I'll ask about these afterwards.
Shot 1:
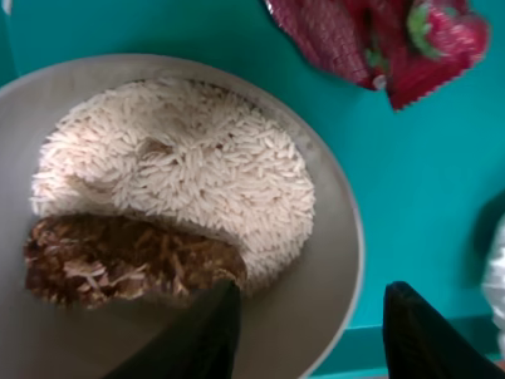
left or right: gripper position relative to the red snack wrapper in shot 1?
Left.
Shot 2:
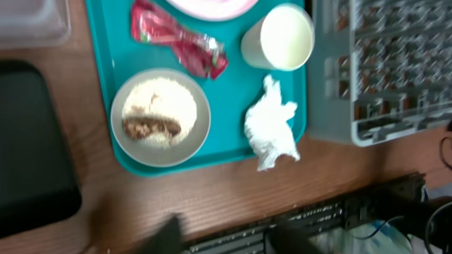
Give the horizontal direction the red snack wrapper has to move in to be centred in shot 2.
Right.
